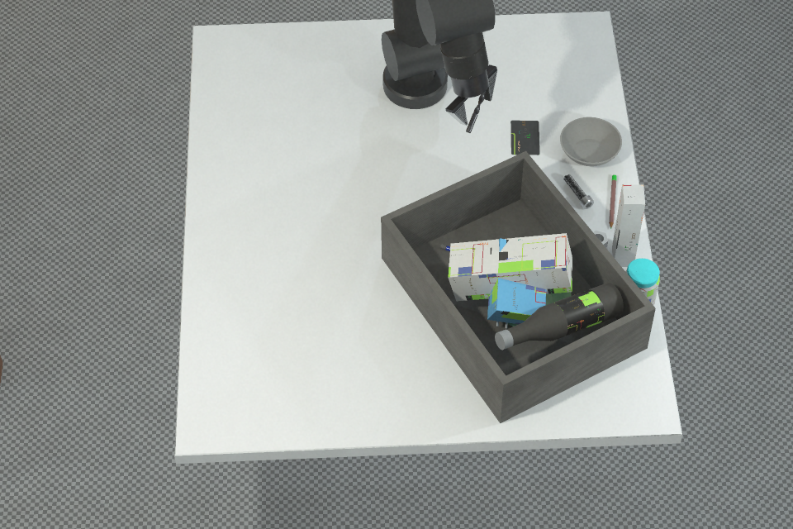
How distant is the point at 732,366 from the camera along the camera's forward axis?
12.494 feet

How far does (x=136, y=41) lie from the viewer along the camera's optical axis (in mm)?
4446

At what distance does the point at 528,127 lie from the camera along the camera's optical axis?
3141 mm

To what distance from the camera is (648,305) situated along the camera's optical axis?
9.004 feet

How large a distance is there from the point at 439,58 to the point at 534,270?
0.542 meters

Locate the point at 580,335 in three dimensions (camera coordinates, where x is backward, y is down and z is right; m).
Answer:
(-2.851, 0.123, 0.319)

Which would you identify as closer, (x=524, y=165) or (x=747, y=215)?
(x=524, y=165)

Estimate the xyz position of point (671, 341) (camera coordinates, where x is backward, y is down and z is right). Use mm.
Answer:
(-3851, 181, 646)

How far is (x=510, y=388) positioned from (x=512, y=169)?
0.461 metres

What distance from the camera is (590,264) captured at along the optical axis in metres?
2.873

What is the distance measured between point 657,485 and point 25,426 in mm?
1425

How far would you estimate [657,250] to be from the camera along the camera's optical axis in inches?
157.90

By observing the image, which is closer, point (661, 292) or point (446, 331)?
point (446, 331)

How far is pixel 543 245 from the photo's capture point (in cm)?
279.0

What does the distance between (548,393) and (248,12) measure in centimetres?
207.8

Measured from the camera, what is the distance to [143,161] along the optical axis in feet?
13.754

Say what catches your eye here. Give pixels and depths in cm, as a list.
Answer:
- card (524, 137): 312.6 cm
- box (510, 264): 278.0 cm
